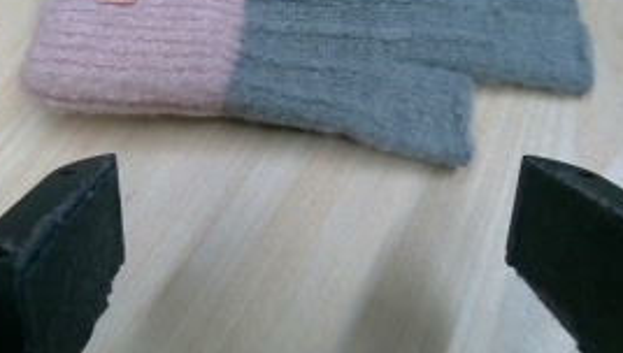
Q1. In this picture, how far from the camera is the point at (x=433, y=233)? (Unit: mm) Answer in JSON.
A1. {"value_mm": 129}

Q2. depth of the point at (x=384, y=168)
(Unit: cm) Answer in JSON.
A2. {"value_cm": 13.6}

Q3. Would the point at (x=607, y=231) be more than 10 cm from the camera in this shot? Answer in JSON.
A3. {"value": false}

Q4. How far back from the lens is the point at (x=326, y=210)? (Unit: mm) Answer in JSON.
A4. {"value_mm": 129}

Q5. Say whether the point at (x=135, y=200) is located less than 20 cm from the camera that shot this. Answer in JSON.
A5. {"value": true}

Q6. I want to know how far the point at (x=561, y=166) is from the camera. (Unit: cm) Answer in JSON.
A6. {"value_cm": 9.0}

